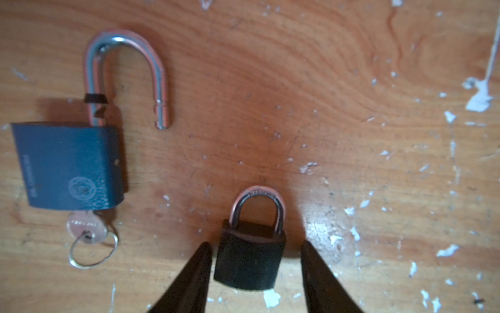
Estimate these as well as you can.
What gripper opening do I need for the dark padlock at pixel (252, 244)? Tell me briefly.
I'd estimate 3.0 centimetres.
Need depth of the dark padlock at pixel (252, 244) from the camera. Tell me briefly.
That's 7.9 centimetres.
